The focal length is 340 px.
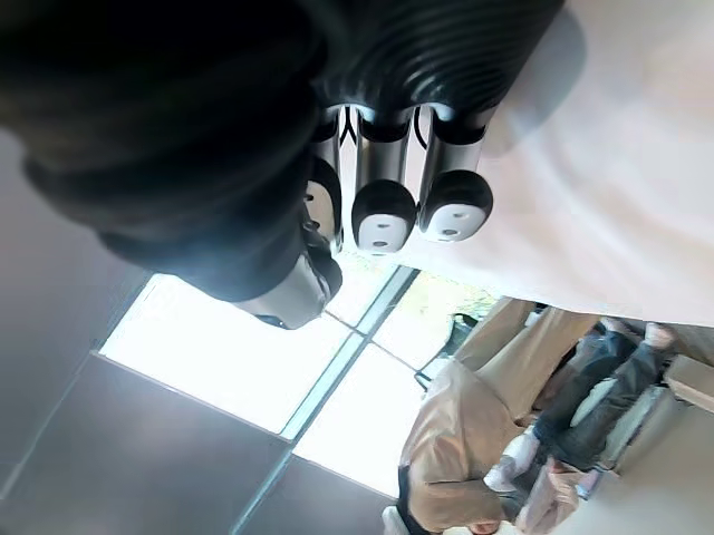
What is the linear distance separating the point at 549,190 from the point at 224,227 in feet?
0.550

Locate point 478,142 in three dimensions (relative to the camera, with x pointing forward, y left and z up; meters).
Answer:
(0.092, -0.035, 0.038)

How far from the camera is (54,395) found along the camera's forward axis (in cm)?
146.5

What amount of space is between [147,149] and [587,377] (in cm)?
146.8

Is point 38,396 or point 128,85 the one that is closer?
point 128,85

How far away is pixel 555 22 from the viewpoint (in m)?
0.113

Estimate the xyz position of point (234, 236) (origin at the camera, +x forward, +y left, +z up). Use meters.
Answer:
(0.062, 0.021, 0.008)

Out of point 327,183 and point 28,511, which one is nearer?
point 327,183

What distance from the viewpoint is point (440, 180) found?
0.097 meters

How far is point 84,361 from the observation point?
1.507 meters

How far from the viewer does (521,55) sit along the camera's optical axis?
0.217 feet

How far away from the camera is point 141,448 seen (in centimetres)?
163.5

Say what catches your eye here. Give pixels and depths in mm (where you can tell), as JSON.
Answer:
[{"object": "white duvet", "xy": [625, 167], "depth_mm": 135}, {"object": "bright window", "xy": [224, 357]}]

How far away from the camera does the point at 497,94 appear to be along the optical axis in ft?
0.248

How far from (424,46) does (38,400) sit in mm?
2010

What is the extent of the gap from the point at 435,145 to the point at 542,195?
4.32 inches

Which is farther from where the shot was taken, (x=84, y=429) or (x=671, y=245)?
(x=84, y=429)

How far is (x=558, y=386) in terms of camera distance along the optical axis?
123.6 cm
